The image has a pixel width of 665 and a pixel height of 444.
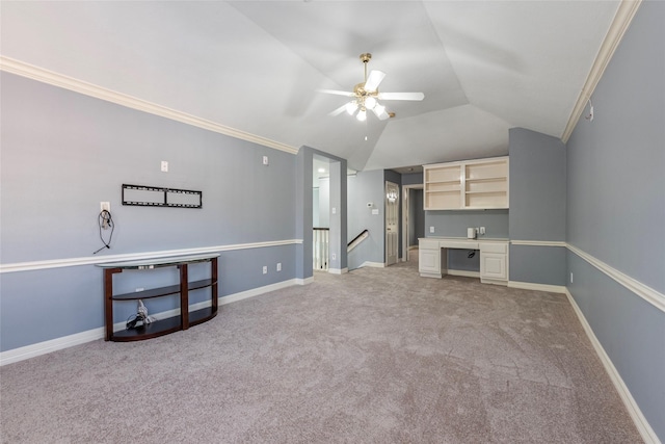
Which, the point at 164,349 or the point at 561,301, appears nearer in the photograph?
the point at 164,349

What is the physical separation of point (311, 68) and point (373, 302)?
341 cm

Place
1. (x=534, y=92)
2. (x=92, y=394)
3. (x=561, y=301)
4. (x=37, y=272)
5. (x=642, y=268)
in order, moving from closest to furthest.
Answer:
(x=642, y=268) → (x=92, y=394) → (x=37, y=272) → (x=534, y=92) → (x=561, y=301)

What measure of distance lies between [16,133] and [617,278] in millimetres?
4983

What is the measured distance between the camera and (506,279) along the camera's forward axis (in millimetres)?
5285

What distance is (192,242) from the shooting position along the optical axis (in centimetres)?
385

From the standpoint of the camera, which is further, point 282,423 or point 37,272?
point 37,272

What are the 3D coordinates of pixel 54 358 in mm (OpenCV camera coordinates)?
(-2486, 1217, 2564)

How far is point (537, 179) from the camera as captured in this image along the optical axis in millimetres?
4902

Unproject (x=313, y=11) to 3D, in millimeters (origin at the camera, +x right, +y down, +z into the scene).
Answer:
(-180, -1960, 2678)

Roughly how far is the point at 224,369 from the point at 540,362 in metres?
2.67

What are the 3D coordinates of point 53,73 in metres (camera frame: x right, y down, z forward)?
(-2.59, -1.38, 2.66)

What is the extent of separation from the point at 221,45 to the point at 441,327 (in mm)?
3931

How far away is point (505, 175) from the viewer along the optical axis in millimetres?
5742

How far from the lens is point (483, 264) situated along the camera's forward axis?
5512 mm

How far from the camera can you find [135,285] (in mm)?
3271

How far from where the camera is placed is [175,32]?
2.79m

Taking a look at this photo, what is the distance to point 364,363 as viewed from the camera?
8.05ft

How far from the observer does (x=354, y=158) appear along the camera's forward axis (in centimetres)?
694

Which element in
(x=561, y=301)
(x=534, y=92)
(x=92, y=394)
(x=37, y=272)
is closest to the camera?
(x=92, y=394)

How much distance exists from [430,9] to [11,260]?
14.0ft

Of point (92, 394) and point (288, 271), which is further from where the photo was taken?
point (288, 271)

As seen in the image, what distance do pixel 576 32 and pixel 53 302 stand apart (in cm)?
500
